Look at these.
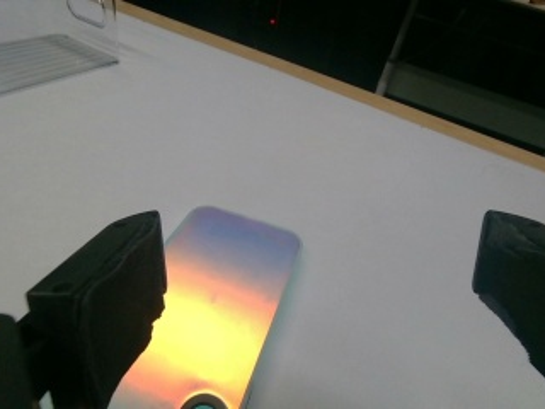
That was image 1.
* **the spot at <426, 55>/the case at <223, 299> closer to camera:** The case at <223, 299>
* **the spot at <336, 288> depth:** 0.216 m
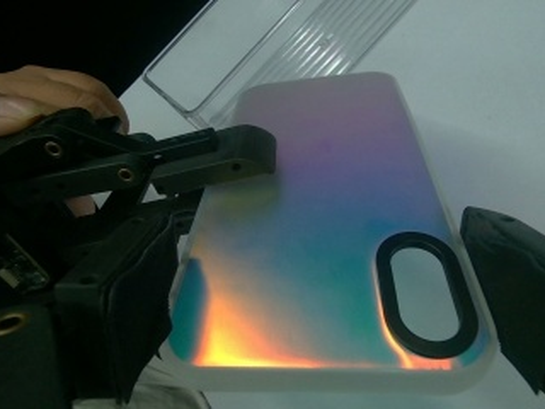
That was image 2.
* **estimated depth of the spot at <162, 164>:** 0.130 m
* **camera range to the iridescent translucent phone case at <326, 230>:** 0.092 m
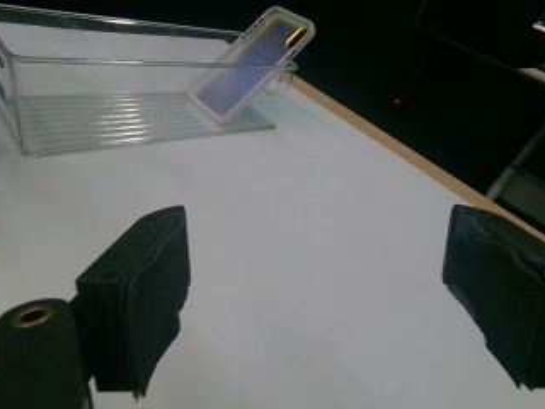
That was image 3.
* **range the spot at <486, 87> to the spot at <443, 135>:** 0.259 m
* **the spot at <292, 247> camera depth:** 0.275 m
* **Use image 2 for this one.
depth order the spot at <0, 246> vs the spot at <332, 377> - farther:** The spot at <0, 246>
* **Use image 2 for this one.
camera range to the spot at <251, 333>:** 0.078 m
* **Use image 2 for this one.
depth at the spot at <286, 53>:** 0.334 m
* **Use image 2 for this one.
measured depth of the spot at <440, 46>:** 0.251 m
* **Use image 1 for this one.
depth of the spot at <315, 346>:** 0.186 m
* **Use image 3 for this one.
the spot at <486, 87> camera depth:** 1.481 m
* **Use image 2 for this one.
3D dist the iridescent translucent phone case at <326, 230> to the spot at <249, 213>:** 0.021 m
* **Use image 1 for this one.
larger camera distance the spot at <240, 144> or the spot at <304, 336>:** The spot at <240, 144>
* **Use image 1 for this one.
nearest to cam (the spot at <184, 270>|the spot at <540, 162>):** The spot at <184, 270>
